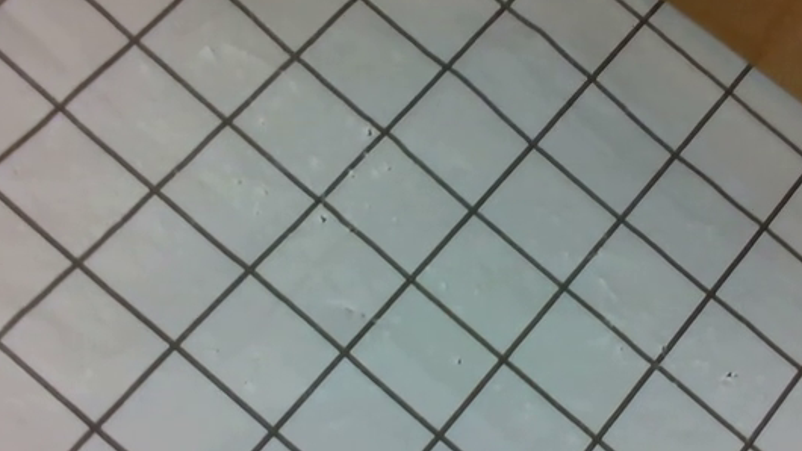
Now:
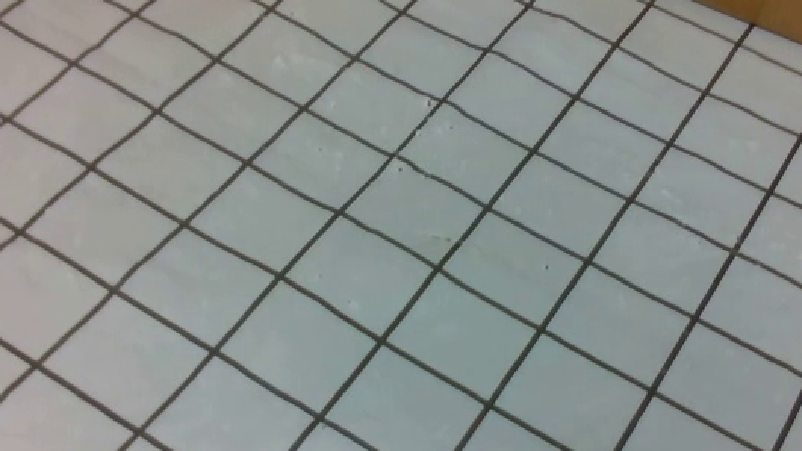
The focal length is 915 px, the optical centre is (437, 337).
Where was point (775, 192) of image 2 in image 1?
[716, 296]
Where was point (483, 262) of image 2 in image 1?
[394, 348]
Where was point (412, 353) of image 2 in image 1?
[303, 449]
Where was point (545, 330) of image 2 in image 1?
[443, 436]
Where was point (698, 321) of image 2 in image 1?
[599, 443]
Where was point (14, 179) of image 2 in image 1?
out of view
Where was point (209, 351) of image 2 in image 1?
[90, 427]
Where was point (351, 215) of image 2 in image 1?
[262, 275]
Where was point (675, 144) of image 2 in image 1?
[626, 220]
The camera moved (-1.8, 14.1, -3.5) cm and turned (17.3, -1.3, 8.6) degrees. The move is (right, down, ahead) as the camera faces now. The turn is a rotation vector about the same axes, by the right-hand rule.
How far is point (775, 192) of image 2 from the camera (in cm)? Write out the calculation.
In image 1: (716, 296)
Lens distortion: small
Corrected for the turn = (716, 296) rotated by (-17.3, 1.3, -8.6) degrees = (758, 532)
Shift in y = 532 - 192 = 340 px
Pixels from centre = 532 - 337 = 195 px
Depth = (focal length × move down - pixels from centre × move ahead) / shift = (915 × 14.1 - 195 × (-3.5)) / 340 = (12901.5 - (-682.5)) / 340 = 13584 / 340 = 40.0 cm
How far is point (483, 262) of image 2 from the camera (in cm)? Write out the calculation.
In image 1: (394, 348)
Lens distortion: small
Corrected for the turn = (394, 348) rotated by (-17.3, 1.3, -8.6) degrees = (437, 638)
Shift in y = 638 - 262 = 376 px
Pixels from centre = 638 - 337 = 301 px
Depth = (focal length × move down - pixels from centre × move ahead) / shift = (915 × 14.1 - 301 × (-3.5)) / 376 = (12901.5 - (-1053.5)) / 376 = 13955 / 376 = 37.1 cm
